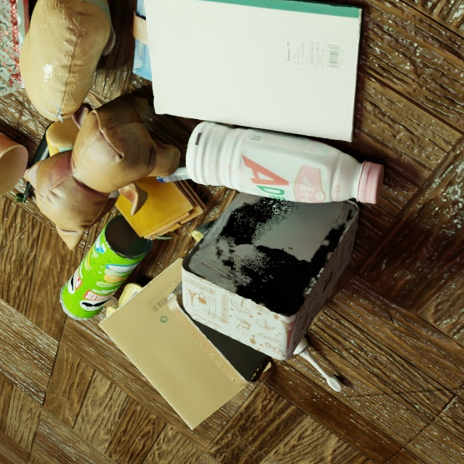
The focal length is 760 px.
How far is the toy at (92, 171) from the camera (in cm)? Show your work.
Edge pixels: (53, 225), (176, 147)
Physical size parallel to the image plane ≈ 17.1 cm
Apparent size = √((176 − 53)² + (225 − 147)²) = 146 px
Depth = focal length × physical size ÷ apparent size = 760 × 17.1 ÷ 146 = 89.0 cm
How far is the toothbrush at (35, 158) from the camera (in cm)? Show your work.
Edge pixels: (47, 128), (15, 201)
Physical size parallel to the image plane ≈ 11.3 cm
Apparent size = √((47 − 15)² + (201 − 128)²) = 80 px
Depth = focal length × physical size ÷ apparent size = 760 × 11.3 ÷ 80 = 107.3 cm
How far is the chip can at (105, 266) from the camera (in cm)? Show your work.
Edge pixels: (133, 229), (67, 314)
Physical size parallel to the image plane ≈ 15.6 cm
Apparent size = √((133 − 67)² + (314 − 229)²) = 108 px
Depth = focal length × physical size ÷ apparent size = 760 × 15.6 ÷ 108 = 109.8 cm
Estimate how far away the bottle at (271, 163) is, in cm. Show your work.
Edge pixels: (186, 150), (380, 183)
Physical size parallel to the image plane ≈ 20.0 cm
Apparent size = √((380 − 186)² + (183 − 150)²) = 197 px
Depth = focal length × physical size ÷ apparent size = 760 × 20.0 ÷ 197 = 77.2 cm
